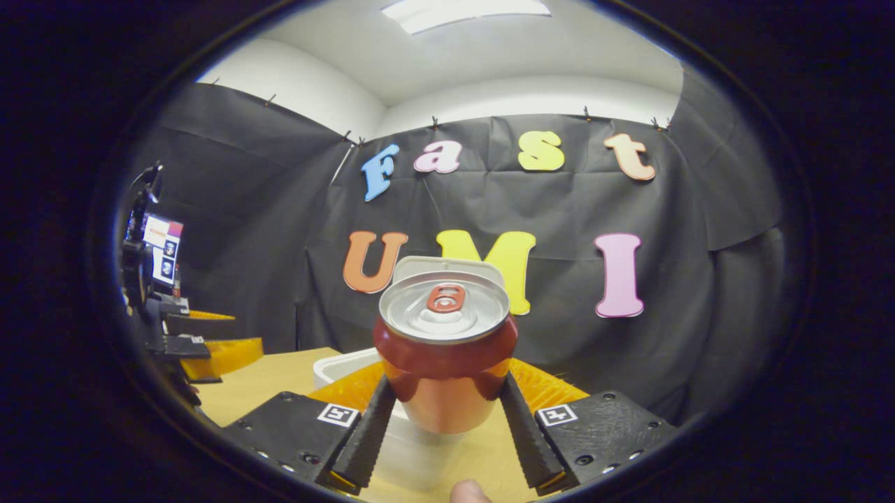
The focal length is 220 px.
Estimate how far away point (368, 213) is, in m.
1.004
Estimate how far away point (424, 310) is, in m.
0.091
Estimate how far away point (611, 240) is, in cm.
57.6
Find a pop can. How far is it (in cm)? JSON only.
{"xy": [445, 334], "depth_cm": 7.8}
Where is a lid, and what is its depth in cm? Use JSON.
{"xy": [442, 306], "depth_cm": 9.3}
